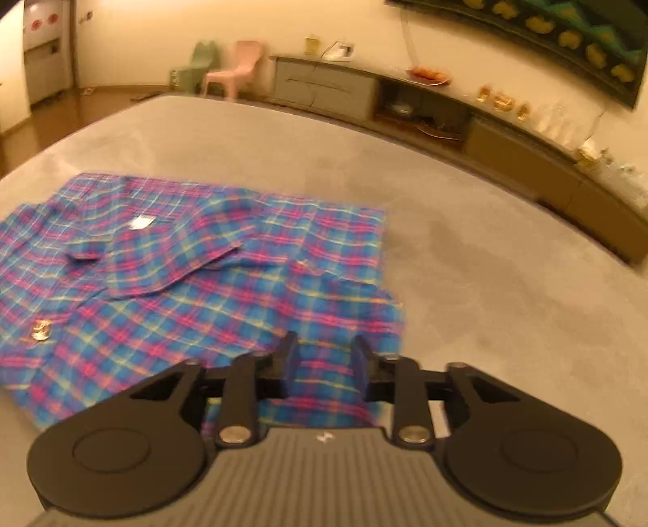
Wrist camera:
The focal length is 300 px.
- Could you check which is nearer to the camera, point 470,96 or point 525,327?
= point 525,327
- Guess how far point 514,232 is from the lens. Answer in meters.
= 0.315
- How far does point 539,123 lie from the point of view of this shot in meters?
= 1.043
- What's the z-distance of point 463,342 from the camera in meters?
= 0.205
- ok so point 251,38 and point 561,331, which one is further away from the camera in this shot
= point 251,38
